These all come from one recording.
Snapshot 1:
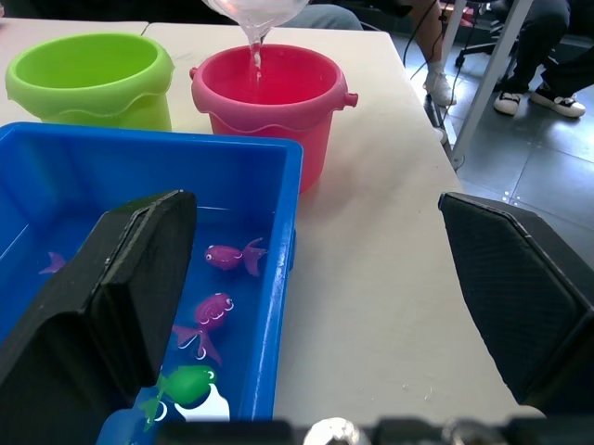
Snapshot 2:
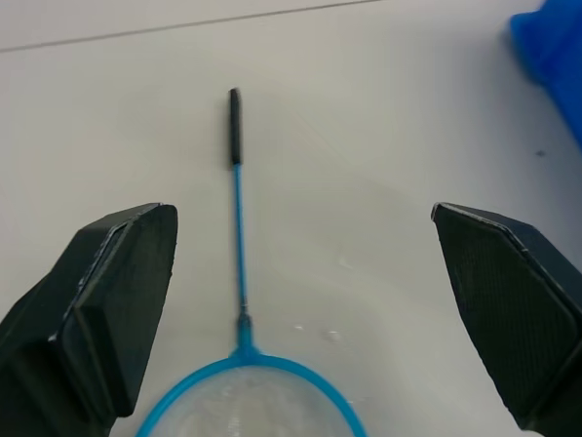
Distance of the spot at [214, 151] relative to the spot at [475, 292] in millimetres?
Approximately 125 mm.
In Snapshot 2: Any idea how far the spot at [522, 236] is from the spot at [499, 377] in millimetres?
Approximately 28 mm.
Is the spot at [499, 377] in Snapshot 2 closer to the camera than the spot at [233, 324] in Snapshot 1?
Yes.
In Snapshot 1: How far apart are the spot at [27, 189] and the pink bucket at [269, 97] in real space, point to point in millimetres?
Approximately 200 mm.
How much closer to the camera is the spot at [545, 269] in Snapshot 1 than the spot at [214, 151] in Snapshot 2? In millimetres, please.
109 mm.
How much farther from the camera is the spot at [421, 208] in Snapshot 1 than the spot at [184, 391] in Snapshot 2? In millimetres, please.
193 mm.
